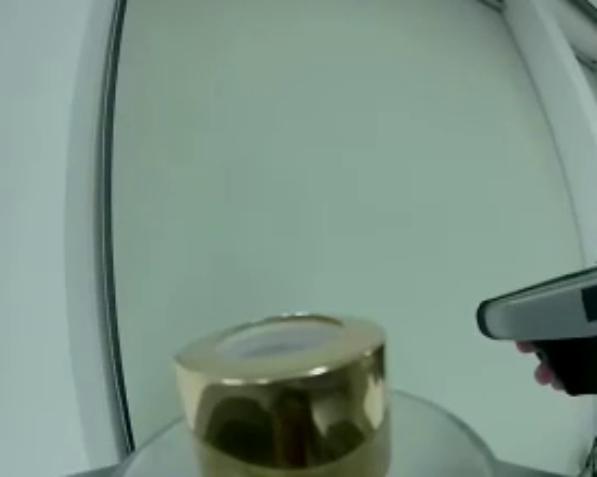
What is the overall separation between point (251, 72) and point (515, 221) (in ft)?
2.869

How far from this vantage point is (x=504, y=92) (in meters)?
1.148

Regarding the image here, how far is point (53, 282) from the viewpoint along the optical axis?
36.0 centimetres

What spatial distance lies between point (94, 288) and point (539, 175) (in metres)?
1.399

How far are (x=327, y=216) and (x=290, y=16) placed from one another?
1.978ft

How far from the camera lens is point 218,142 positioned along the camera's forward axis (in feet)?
2.198

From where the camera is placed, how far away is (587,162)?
3.523 ft

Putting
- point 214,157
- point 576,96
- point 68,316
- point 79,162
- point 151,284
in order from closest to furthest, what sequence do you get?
point 68,316 → point 79,162 → point 151,284 → point 214,157 → point 576,96

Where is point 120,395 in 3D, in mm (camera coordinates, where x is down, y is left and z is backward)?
(251, 301, -468)

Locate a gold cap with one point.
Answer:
[286, 417]

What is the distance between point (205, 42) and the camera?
74.1 centimetres

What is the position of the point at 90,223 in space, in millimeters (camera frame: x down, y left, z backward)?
(-35, 339, -495)

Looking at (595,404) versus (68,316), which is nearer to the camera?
(68,316)

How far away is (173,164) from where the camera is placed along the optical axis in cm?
62.3

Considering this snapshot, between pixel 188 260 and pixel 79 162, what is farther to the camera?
pixel 188 260

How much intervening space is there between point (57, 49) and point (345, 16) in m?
0.801

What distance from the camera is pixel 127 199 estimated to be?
1.880 feet

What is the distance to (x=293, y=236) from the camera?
661 mm
